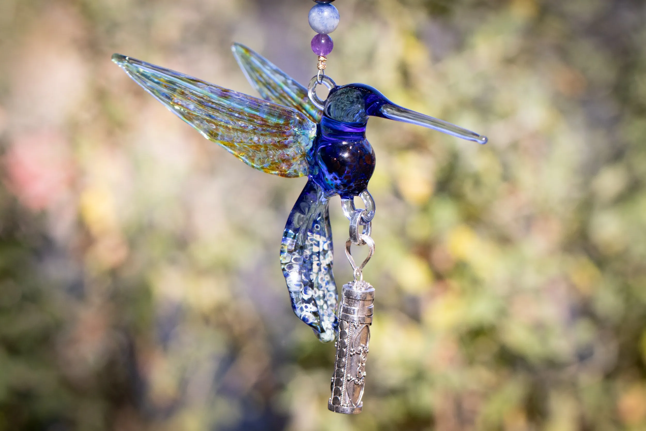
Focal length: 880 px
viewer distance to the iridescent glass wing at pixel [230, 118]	21.5 cm
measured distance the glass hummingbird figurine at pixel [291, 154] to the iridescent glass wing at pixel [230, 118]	1.8 cm
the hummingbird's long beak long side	2.6 cm
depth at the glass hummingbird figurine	22.0 cm
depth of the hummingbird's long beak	20.8 cm
